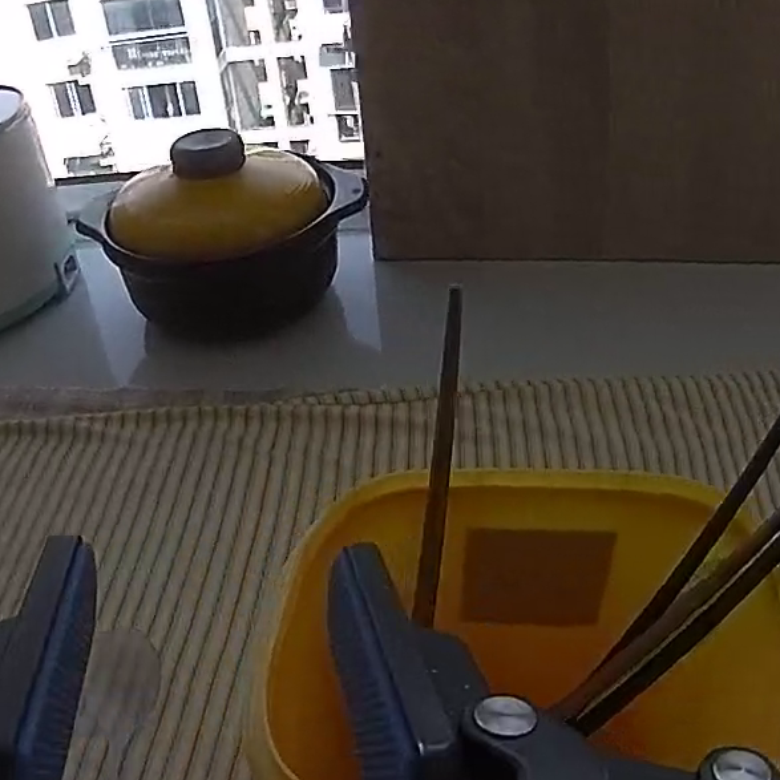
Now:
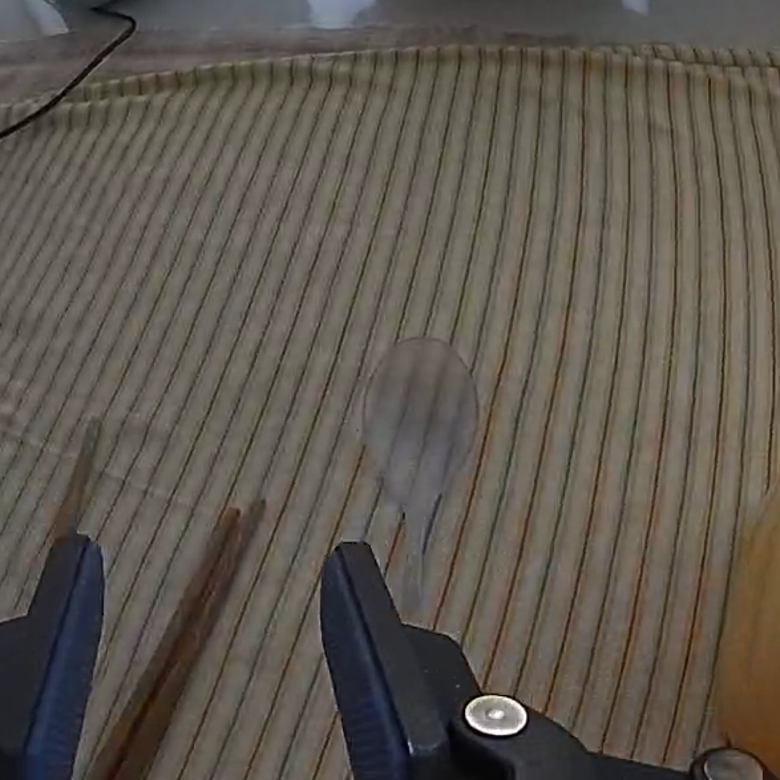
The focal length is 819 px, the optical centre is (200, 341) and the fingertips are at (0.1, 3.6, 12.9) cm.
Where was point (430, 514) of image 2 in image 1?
[124, 747]
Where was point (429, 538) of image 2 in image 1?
[123, 764]
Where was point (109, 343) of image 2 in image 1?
out of view
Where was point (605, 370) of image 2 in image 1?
[257, 645]
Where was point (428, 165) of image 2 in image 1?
[150, 501]
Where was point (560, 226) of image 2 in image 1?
[240, 544]
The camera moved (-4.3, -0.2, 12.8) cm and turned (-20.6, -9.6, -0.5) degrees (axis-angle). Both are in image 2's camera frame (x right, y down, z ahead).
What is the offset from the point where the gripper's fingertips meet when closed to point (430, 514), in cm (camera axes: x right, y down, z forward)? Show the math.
In image 1: (124, 747)
Lens distortion: too large to triangulate
Depth ≈ 23.4 cm
Right of the camera ≈ 6.8 cm
Down from the camera ≈ 5.2 cm
Offset = (right, down, depth) - fingertips = (6.8, 5.2, 23.4) - (0.1, 3.6, 12.9) = (6.7, 1.6, 10.5) cm
Between the fingers? no
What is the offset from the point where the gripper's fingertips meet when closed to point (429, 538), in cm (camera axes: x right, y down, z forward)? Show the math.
In image 1: (123, 764)
Lens distortion: too large to triangulate
Depth ≈ 22.9 cm
Right of the camera ≈ 6.7 cm
Down from the camera ≈ 5.8 cm
Offset = (right, down, depth) - fingertips = (6.7, 5.8, 22.9) - (0.1, 3.6, 12.9) = (6.6, 2.2, 10.0) cm
Between the fingers? no
